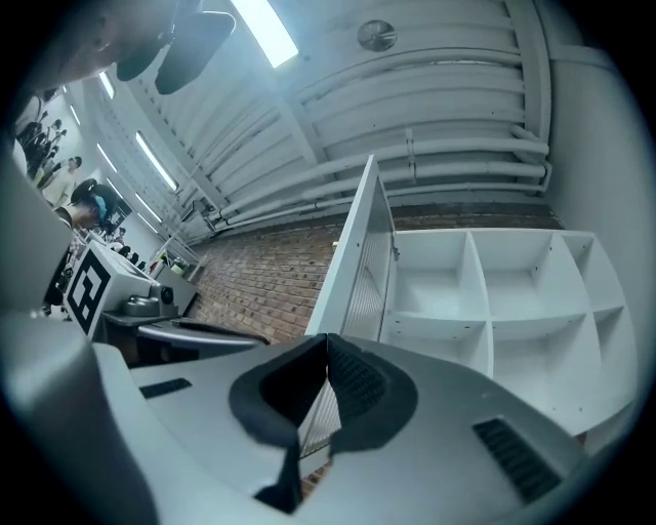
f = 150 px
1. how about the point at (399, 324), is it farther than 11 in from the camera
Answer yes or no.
yes
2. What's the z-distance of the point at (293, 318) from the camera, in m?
0.842 m
